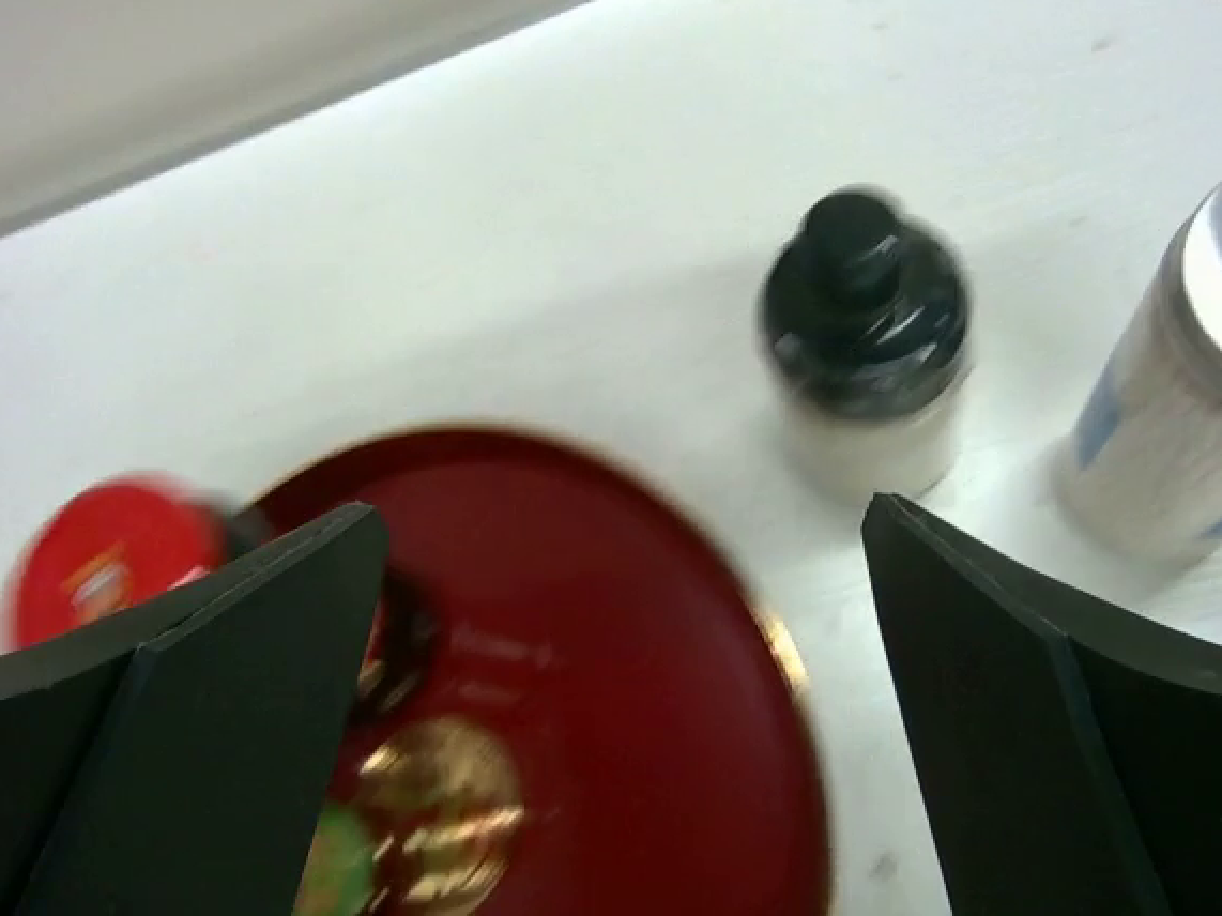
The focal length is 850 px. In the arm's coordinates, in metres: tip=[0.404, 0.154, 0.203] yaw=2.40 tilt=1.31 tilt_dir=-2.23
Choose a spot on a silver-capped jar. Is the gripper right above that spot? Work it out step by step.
Silver-capped jar: at (1199, 435)
Spot straight below the gripper: (768, 646)
Error right in the image ~ 0.114 m
Error up in the image ~ 0.028 m
Image right, in the arm's axes = (cos(yaw), sin(yaw)) = (cos(2.40), sin(2.40)) = (-0.737, 0.675)
Image up, in the arm's axes = (-sin(yaw), cos(yaw)) = (-0.675, -0.737)
Move = error right * image right + error up * image up = 0.114 * (-0.737, 0.675) + 0.028 * (-0.675, -0.737) = (-0.103, 0.056) m
New position = tip + move = (0.404, 0.154) + (-0.103, 0.056) = (0.301, 0.210) m
Length of the move = sqrt((-0.103)**2 + 0.056**2) = 0.117 m
Lined up (within 0.02 m)? 0.117 >= 0.02, so no
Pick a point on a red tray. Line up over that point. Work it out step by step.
Red tray: at (606, 722)
Spot straight below the gripper: (768, 646)
Error right in the image ~ -0.065 m
Error up in the image ~ -0.020 m
Image right, in the arm's axes = (cos(yaw), sin(yaw)) = (cos(2.40), sin(2.40)) = (-0.737, 0.675)
Image up, in the arm's axes = (-sin(yaw), cos(yaw)) = (-0.675, -0.737)
Move = error right * image right + error up * image up = -0.065 * (-0.737, 0.675) + (-0.020) * (-0.675, -0.737) = (0.061, -0.029) m
New position = tip + move = (0.404, 0.154) + (0.061, -0.029) = (0.465, 0.125) m
Length of the move = sqrt(0.061**2 + (-0.029)**2) = 0.068 m
Lined up before moving (within 0.02 m)? 0.068 >= 0.02, so no
